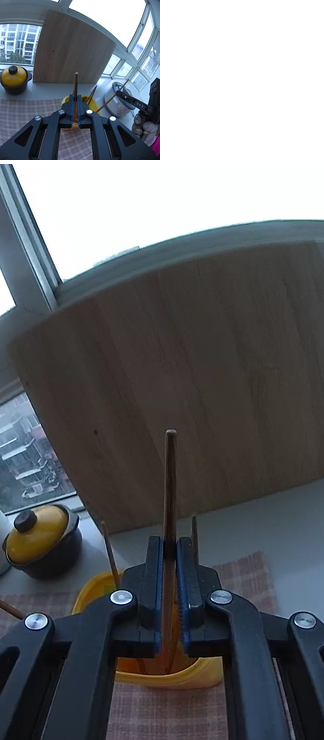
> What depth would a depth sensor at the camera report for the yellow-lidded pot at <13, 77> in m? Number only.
0.240
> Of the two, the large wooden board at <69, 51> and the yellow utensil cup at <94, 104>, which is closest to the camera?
yellow utensil cup
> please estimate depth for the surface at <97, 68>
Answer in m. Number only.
0.591
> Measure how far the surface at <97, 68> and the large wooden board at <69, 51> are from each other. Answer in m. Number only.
0.284
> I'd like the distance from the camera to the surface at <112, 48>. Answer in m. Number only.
0.536
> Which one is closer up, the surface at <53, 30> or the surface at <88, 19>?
surface at <53, 30>
